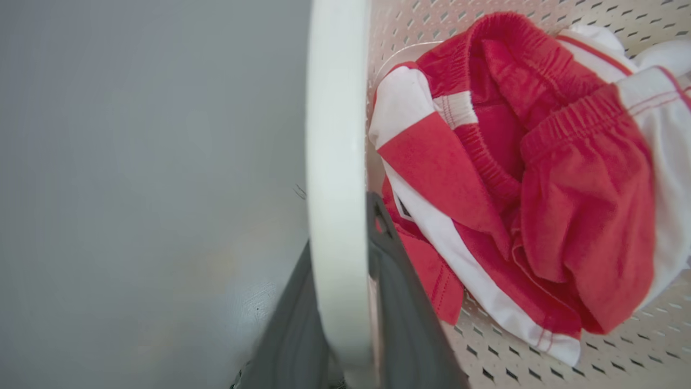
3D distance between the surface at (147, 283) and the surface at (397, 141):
38.7 cm
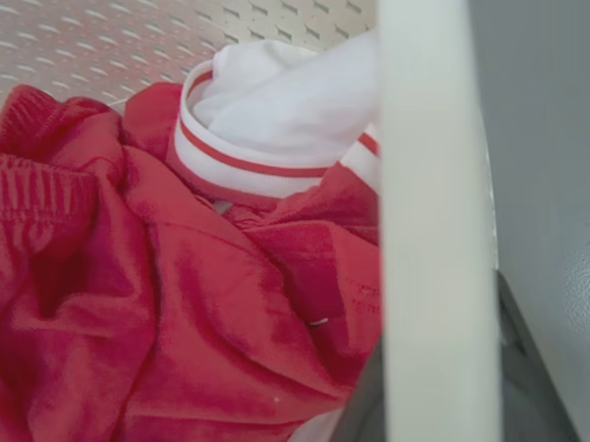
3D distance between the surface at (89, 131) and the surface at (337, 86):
11.1 cm
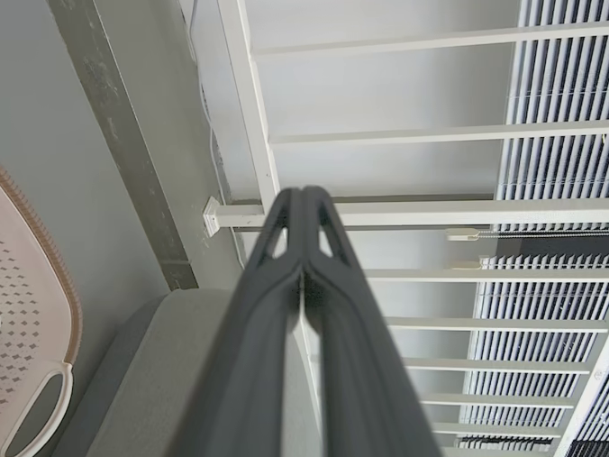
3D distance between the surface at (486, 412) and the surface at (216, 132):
113.8 cm
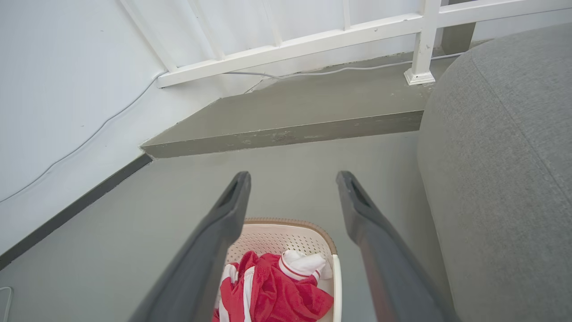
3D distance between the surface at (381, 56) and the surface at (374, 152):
42.8 cm
